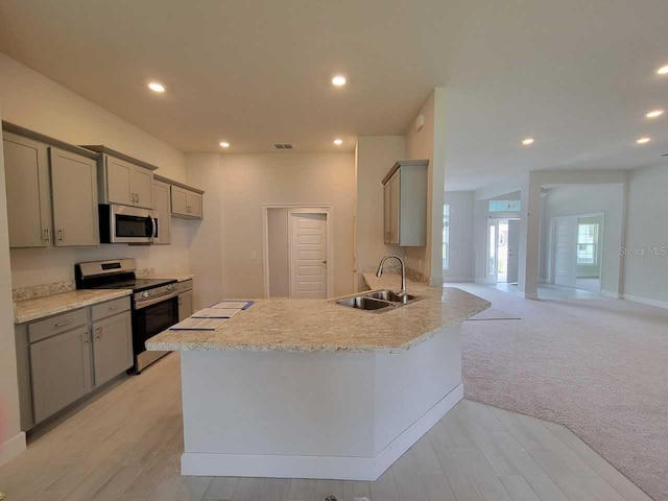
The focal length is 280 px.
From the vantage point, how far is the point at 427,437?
2.01 m

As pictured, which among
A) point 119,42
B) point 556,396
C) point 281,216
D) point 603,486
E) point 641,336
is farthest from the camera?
point 281,216

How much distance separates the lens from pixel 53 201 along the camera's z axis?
2.35 metres

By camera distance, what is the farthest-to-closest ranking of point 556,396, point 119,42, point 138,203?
point 138,203
point 556,396
point 119,42

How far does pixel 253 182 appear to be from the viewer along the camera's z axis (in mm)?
4953

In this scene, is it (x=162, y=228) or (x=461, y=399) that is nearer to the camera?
(x=461, y=399)

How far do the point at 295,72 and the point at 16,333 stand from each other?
291cm

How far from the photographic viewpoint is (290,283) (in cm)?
578

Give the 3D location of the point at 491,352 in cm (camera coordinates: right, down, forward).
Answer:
(196, 127, 348)

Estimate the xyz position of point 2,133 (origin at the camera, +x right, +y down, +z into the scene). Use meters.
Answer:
(-2.36, -0.84, 1.98)

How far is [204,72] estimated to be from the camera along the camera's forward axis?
8.31 feet

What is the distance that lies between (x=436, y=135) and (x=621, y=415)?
2894 millimetres

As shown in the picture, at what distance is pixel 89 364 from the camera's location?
7.93ft

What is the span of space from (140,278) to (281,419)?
3.15 meters

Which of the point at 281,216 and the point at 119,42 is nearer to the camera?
the point at 119,42

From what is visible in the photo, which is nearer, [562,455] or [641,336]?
[562,455]

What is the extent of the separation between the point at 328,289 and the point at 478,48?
3.76 meters

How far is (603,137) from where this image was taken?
4246 millimetres

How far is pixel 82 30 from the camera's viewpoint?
2.02m

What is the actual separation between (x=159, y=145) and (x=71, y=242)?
2.31 m

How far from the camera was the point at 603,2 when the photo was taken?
1.78m

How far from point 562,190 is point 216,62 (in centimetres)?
965

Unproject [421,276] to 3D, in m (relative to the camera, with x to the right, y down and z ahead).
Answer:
(1.03, 0.30, 3.28)
